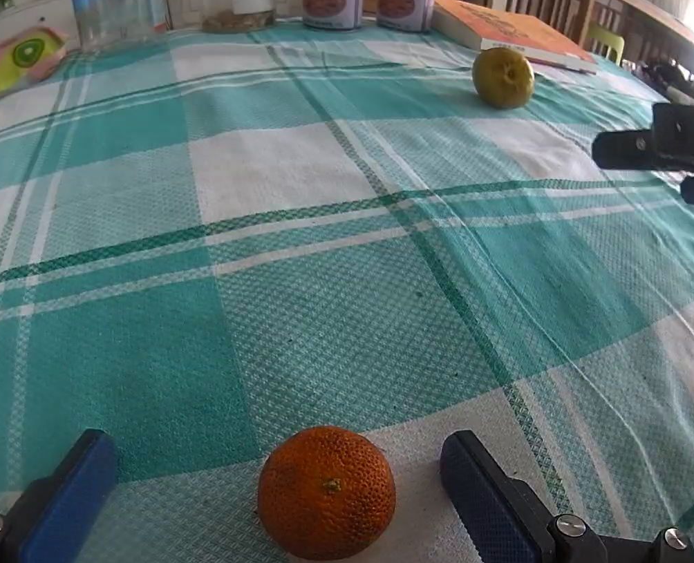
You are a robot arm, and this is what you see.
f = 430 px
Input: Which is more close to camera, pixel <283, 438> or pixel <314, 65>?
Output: Comparing pixel <283, 438> and pixel <314, 65>, the smaller distance from the camera belongs to pixel <283, 438>.
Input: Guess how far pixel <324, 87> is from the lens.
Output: The distance between the camera and pixel <324, 87> comes out to 0.274 m.
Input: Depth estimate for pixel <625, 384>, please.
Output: The distance from the camera to pixel <625, 384> is 0.138 m.
